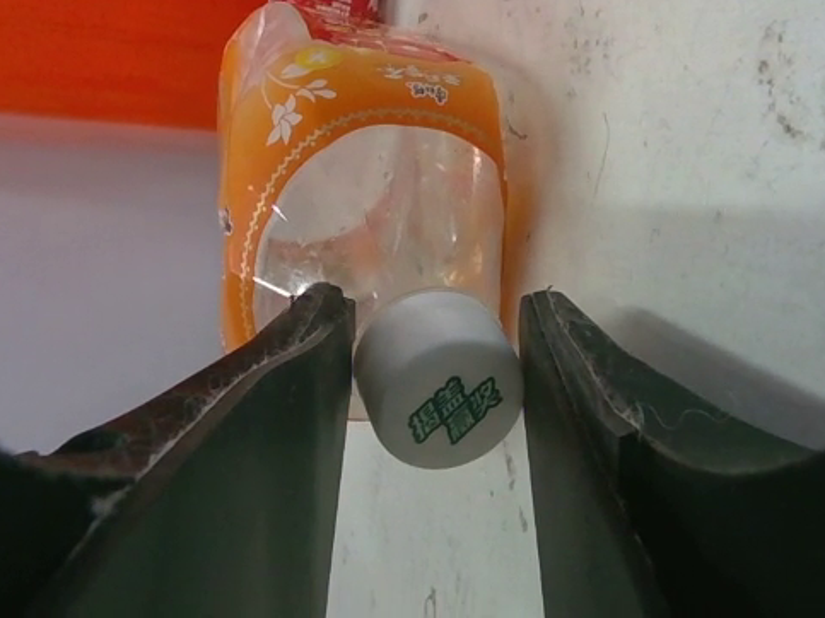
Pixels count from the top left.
How much jaw opening does the white cap require? Tell me briefly.
Answer: Looks like 2.8cm.
